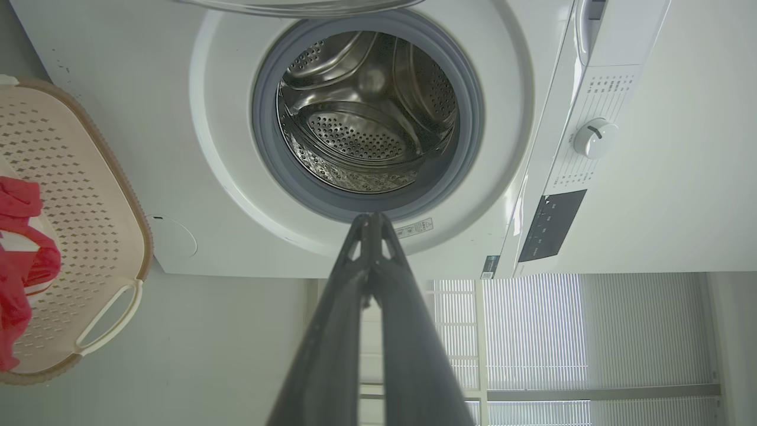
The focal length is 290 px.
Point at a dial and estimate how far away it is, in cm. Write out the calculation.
Position in the image: (595, 139)
Endpoints: (587, 156), (605, 120)
Size in the image = √((605 − 587)² + (156 − 120)²) = 40 px
Physical size ≈ 5.7 cm
Depth = focal length × physical size / size in the image = 290 × 5.7 / 40 = 41.3 cm
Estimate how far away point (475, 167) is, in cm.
46.2
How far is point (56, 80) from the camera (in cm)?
39.5
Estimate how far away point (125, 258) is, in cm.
43.4
